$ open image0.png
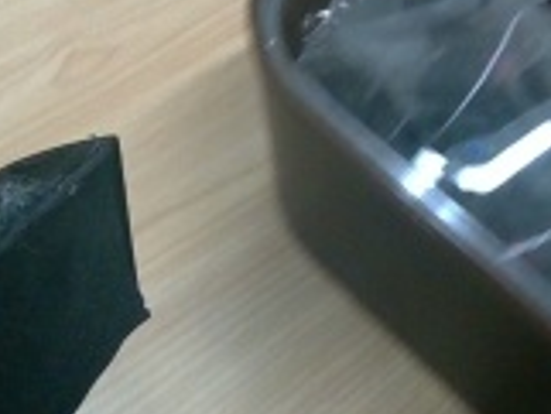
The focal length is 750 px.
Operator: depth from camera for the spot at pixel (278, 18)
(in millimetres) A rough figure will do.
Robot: About 162 millimeters
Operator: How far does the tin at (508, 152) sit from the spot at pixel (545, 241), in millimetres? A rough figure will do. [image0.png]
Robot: About 25 millimeters
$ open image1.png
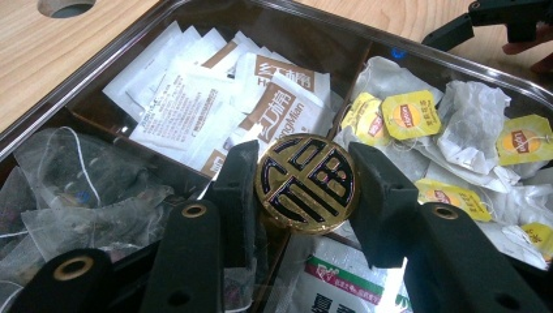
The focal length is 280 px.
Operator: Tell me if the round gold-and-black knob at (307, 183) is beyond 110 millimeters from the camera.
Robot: No
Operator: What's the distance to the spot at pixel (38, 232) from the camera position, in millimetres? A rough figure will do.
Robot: About 111 millimeters
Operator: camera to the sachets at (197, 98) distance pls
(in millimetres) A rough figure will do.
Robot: About 171 millimeters
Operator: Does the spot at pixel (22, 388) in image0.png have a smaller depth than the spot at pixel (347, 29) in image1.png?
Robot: Yes
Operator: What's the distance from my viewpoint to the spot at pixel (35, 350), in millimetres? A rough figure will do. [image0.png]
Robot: About 78 millimeters
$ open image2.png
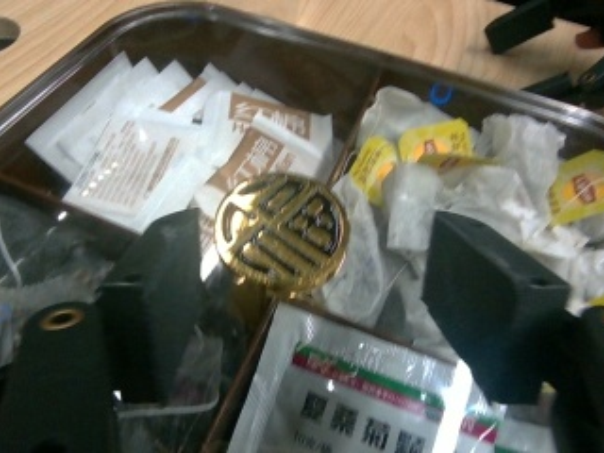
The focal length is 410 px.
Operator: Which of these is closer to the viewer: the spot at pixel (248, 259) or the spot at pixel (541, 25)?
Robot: The spot at pixel (248, 259)
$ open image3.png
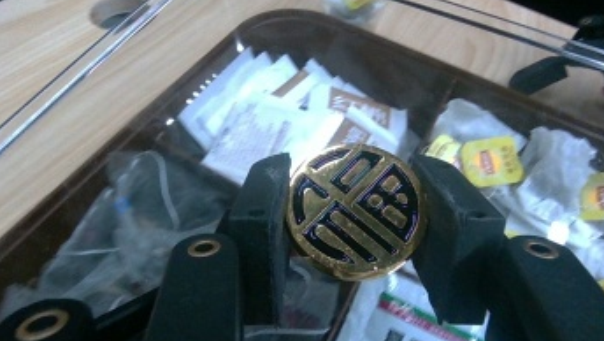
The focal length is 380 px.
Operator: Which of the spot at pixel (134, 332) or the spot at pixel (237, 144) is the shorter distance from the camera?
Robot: The spot at pixel (134, 332)
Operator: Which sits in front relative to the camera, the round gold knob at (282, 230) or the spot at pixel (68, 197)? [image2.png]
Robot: The round gold knob at (282, 230)
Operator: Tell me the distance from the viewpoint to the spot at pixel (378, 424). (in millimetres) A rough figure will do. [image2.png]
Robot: About 113 millimeters
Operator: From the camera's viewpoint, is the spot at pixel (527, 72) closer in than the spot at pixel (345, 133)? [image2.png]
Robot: No
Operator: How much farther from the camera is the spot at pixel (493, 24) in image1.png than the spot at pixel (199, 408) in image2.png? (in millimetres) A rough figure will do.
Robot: 114 millimeters
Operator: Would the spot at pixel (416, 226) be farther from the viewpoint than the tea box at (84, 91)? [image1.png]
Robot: No
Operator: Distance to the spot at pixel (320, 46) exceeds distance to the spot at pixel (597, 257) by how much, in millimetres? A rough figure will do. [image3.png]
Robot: About 70 millimeters
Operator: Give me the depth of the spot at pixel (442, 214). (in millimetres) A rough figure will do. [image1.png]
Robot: About 71 millimeters
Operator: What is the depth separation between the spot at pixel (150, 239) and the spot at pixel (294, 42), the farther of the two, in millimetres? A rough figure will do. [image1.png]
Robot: About 82 millimeters
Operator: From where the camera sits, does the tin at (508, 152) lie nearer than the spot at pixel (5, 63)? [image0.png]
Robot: Yes
